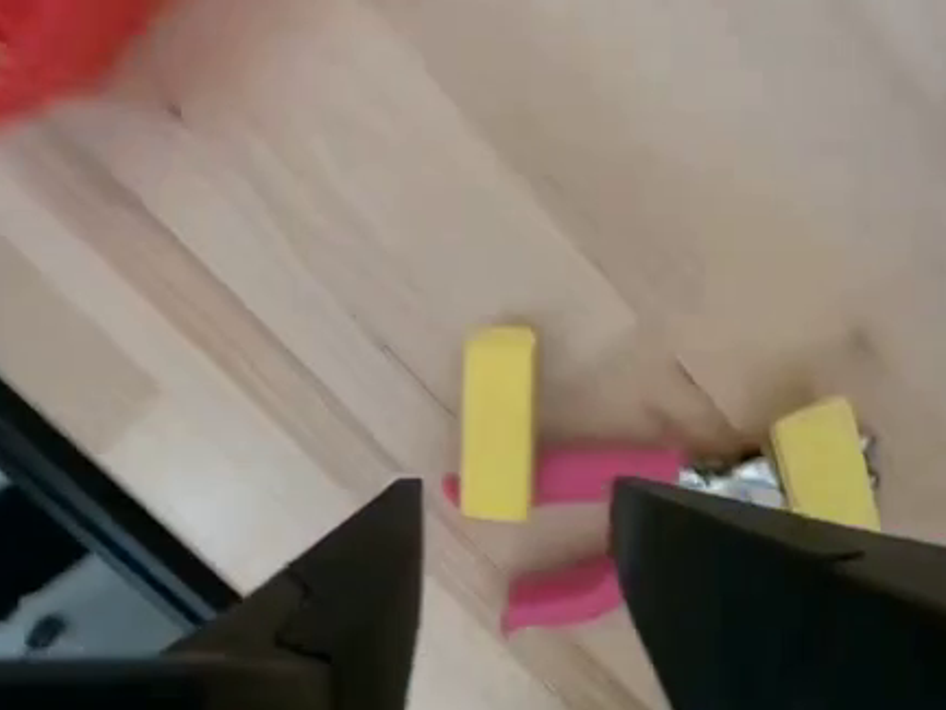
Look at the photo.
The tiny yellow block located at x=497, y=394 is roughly 2.1 centimeters across.
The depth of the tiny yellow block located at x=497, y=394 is 20.6 centimeters.
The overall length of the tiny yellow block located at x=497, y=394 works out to 5.9 centimeters.
